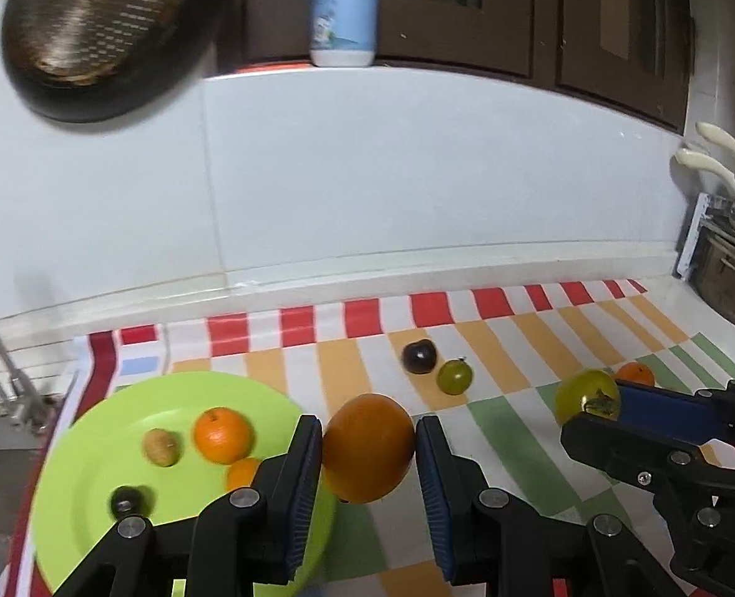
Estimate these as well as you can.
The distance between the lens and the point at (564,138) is 37.8 centimetres.
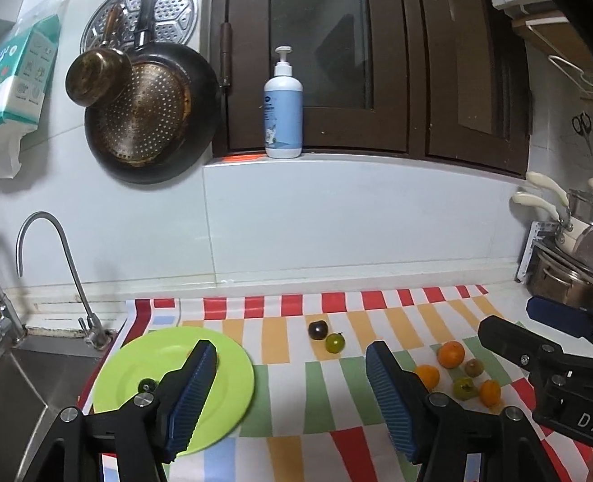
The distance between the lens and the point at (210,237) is 44.5 centimetres.
